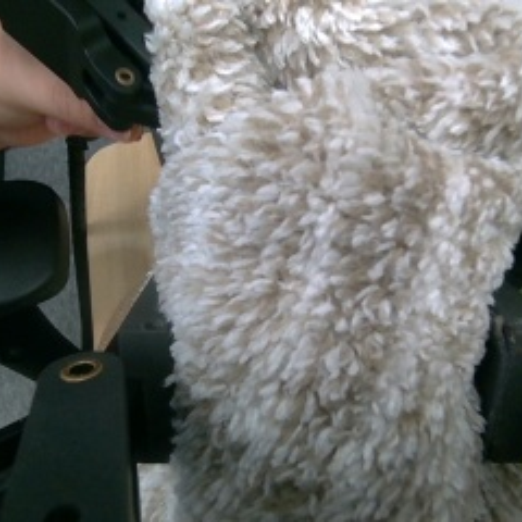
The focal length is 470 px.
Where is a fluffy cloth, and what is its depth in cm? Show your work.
Position in the image: (362, 112)
Endpoints: (157, 260), (510, 260)
Apparent size = 510 − 157 = 353 px
Real size ≈ 5.3 cm
Depth = focal length × real size / apparent size = 470 × 5.3 / 353 = 7.1 cm
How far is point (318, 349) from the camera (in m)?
0.066
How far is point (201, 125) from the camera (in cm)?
6.7
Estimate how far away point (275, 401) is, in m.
0.066
